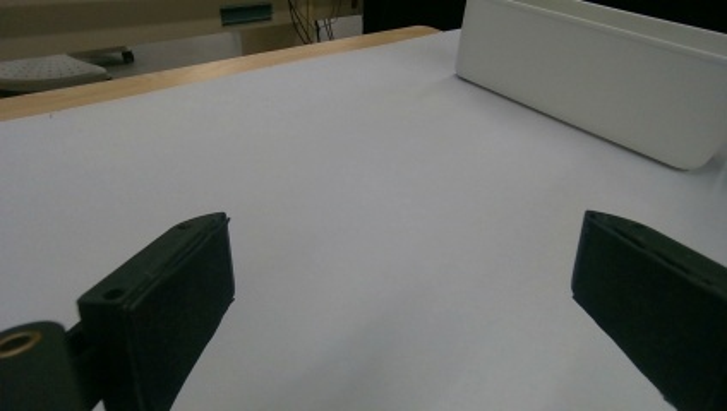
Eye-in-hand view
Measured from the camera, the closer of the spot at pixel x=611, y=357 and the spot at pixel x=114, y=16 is the spot at pixel x=611, y=357.
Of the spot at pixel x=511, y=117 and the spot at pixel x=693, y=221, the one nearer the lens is the spot at pixel x=693, y=221.
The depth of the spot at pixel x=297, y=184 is 0.263m.
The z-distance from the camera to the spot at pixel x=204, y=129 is 0.307m.
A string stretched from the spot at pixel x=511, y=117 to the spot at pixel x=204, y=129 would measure 0.294m.
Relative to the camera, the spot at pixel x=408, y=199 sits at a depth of 0.262m.
